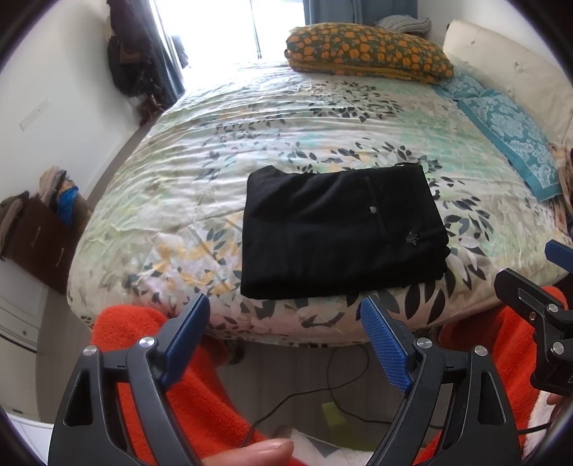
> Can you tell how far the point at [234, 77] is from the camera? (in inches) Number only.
40.1
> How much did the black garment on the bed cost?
Can't tell from the photo
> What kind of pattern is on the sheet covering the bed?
A leafy, floral pattern
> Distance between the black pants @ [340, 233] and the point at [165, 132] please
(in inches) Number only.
30.6
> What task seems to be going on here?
A piece of black clothing seems to be getting folded on a bed.
